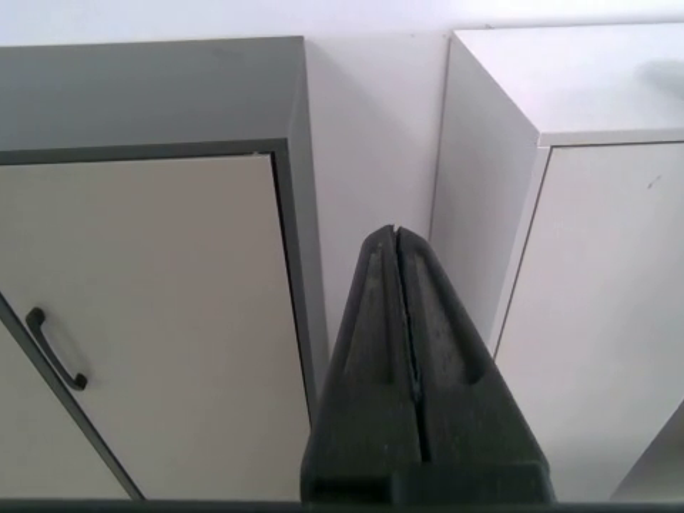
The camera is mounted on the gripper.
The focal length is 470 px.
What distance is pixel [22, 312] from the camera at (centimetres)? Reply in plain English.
From where the picture was taken, pixel [22, 312] is about 39.7 centimeters away.
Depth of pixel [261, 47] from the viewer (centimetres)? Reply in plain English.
Seen from the camera, pixel [261, 47] lies at a depth of 47.5 centimeters.
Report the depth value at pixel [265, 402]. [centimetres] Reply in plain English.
The photo places pixel [265, 402] at a depth of 48.4 centimeters.
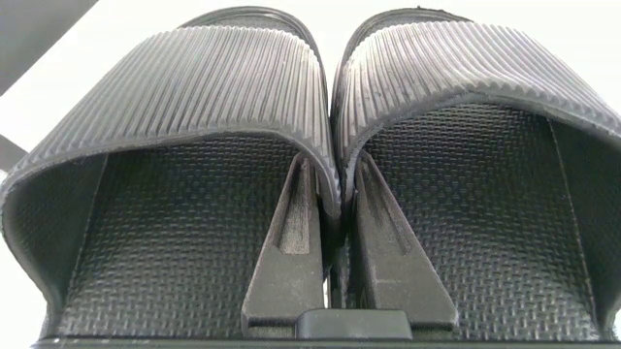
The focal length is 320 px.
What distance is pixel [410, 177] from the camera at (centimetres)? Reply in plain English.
From where the picture was taken, pixel [410, 177] is about 11.7 centimeters away.
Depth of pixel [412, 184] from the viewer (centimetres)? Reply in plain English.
Seen from the camera, pixel [412, 184] lies at a depth of 11.7 centimeters.
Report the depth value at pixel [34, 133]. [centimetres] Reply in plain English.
The photo places pixel [34, 133] at a depth of 28.1 centimeters.
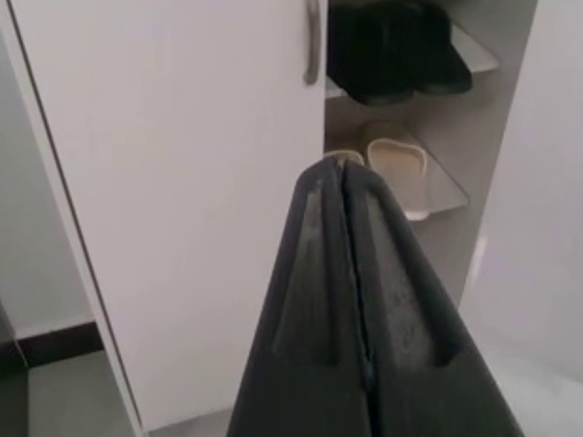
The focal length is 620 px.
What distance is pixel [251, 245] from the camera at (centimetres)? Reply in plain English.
From where the picture was taken, pixel [251, 245] is about 61.6 centimeters away.
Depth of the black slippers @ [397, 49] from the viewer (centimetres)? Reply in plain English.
Seen from the camera, the black slippers @ [397, 49] lie at a depth of 63.1 centimeters.
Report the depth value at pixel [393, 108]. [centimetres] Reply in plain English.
The photo places pixel [393, 108] at a depth of 86.3 centimeters.
